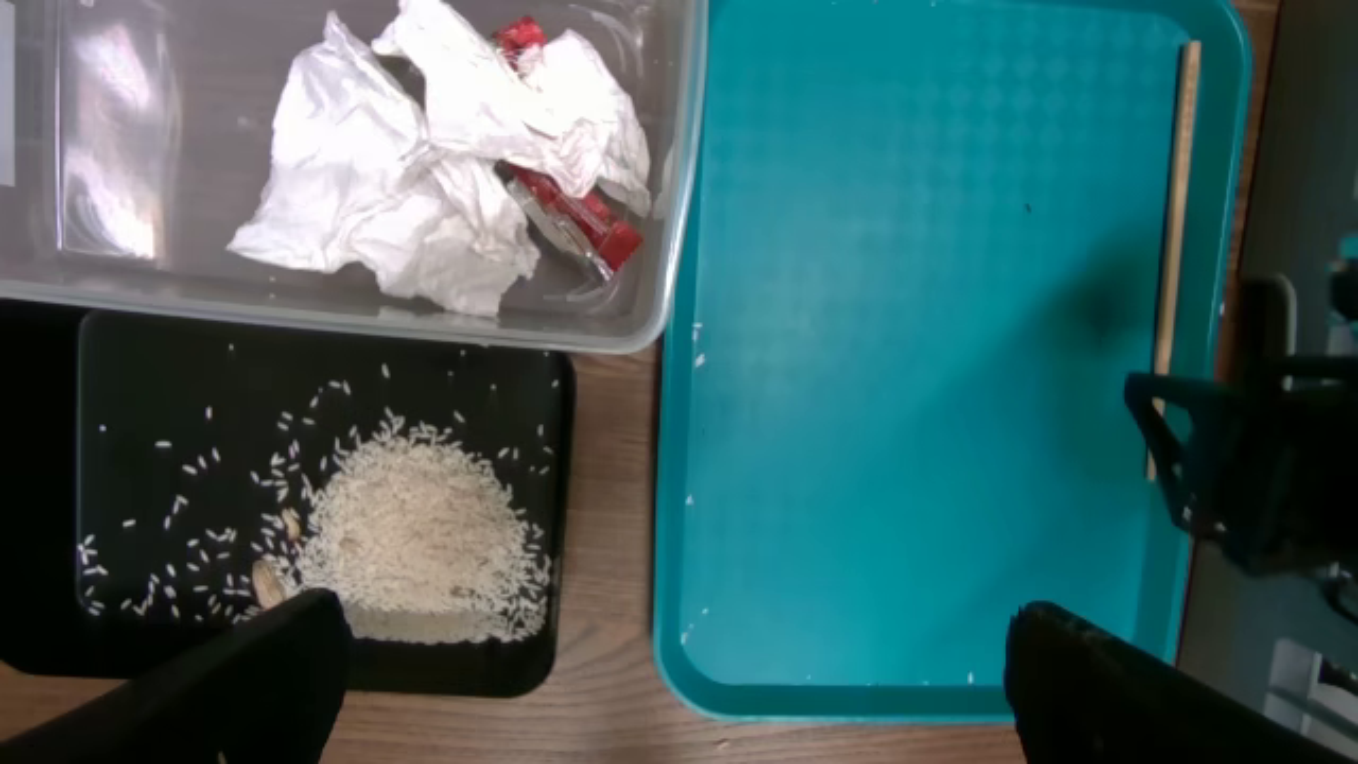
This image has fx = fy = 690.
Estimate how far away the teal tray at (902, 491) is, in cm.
38.4
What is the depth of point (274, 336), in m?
0.357
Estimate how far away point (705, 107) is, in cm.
35.9
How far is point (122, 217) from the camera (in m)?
0.340
